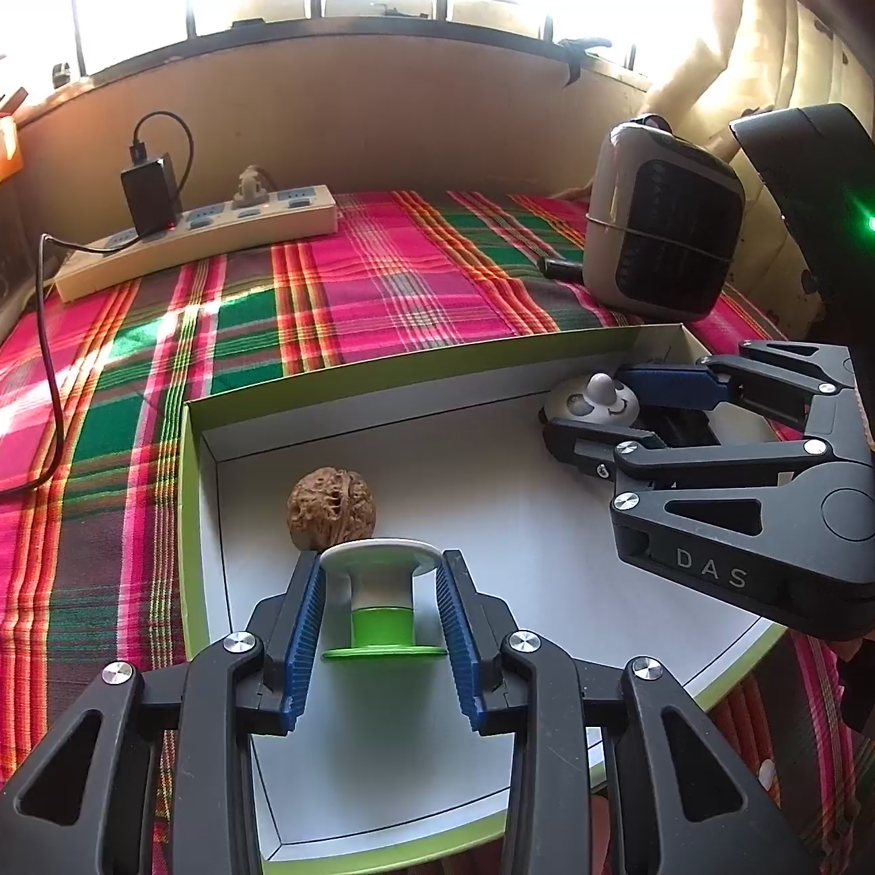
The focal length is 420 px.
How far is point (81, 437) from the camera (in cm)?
17.0
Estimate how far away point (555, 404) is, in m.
0.162
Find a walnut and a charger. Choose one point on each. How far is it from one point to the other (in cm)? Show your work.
Walnut: pixel (332, 505), depth ≈ 12.1 cm
Charger: pixel (152, 192), depth ≈ 24.5 cm
Difference in the image plane ≈ 28.1 cm
Depth difference = 24.5 - 12.1 = 12.4 cm
Total distance = √(difference in the image plane² + depth difference²) = √(28.1² + 12.4²) = 30.7 cm
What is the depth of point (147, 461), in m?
0.161
